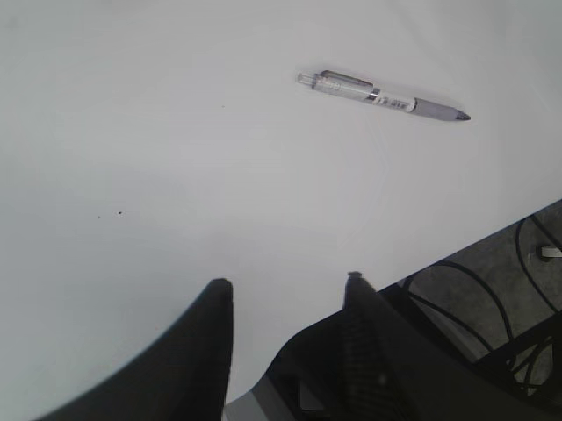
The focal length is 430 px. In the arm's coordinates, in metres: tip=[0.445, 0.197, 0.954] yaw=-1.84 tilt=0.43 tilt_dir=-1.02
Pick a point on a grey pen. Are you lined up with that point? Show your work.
Grey pen: at (384, 97)
Going straight down, the gripper lands at: (205, 225)
Gap right in the image ≈ 0.135 m
Gap up in the image ≈ 0.093 m
Image right, in the arm's axes = (cos(yaw), sin(yaw)) = (cos(-1.84), sin(-1.84)) = (-0.266, -0.964)
Image up, in the arm's axes = (-sin(yaw), cos(yaw)) = (0.964, -0.266)
Move = gap right × image right + gap up × image up = 0.135 × (-0.266, -0.964) + 0.093 × (0.964, -0.266) = (0.054, -0.155) m
Goal = tip + move = (0.445, 0.197) + (0.054, -0.155) = (0.499, 0.042) m
Length of the move = √(0.054² + (-0.155)²) = 0.164 m
Lined up (within 0.02 m)? 0.164 ≥ 0.02, so no
